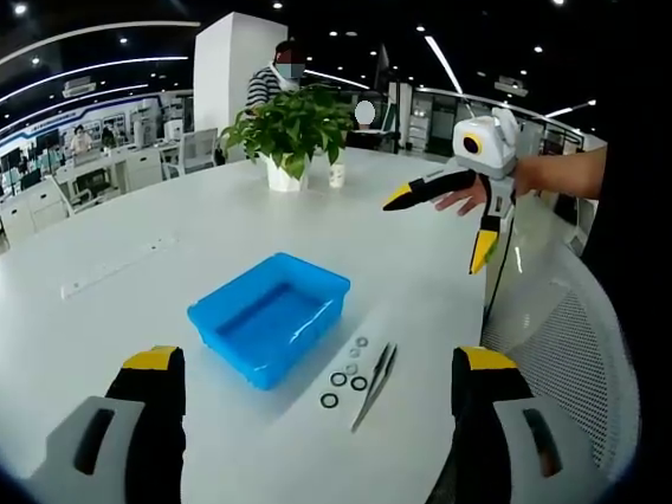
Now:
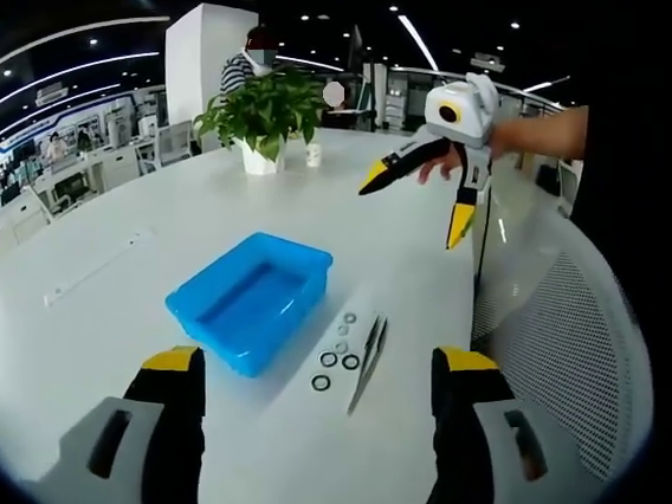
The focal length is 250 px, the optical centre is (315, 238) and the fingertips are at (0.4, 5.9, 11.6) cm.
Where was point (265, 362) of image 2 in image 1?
[279, 377]
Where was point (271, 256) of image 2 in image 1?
[291, 276]
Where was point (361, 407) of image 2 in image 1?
[365, 425]
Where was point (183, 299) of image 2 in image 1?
[205, 311]
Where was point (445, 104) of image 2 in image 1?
[468, 136]
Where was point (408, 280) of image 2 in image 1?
[421, 309]
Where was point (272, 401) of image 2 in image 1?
[283, 414]
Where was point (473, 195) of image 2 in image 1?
[497, 223]
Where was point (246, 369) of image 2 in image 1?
[261, 382]
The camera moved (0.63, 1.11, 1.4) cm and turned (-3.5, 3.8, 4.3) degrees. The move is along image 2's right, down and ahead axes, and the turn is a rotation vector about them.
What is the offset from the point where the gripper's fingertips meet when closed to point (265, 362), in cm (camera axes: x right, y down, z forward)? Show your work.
In image 1: (279, 377)
Lens distortion: too large to triangulate
Depth by eye ≈ 21.8 cm
Right of the camera ≈ -4.9 cm
Down from the camera ≈ 12.1 cm
Offset = (right, down, depth) - fingertips = (-4.9, 12.1, 21.8) - (0.4, 5.9, 11.6) = (-5.3, 6.2, 10.2) cm
Would the fingertips close on that exact spot? no
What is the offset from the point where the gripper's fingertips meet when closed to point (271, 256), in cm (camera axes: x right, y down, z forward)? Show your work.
In image 1: (291, 276)
Lens distortion: small
Without the rotation = (291, 276) rotated by (3.5, -3.8, -4.3) degrees = (277, 263)
Disparity in y = 263 - 256 = 7 px, too small to triangulate
Depth by eye ≈ 34.4 cm
Right of the camera = (x - centre x) * depth / focal length = (271 - 315) * 34.4 / 250 = -6.1 cm
Down from the camera = (y - centre y) * depth / focal length = (256 - 238) * 34.4 / 250 = 2.5 cm
Offset = (right, down, depth) - fingertips = (-6.1, 2.5, 34.4) - (0.4, 5.9, 11.6) = (-6.5, -3.4, 22.8) cm
Would the fingertips close on that exact spot? no
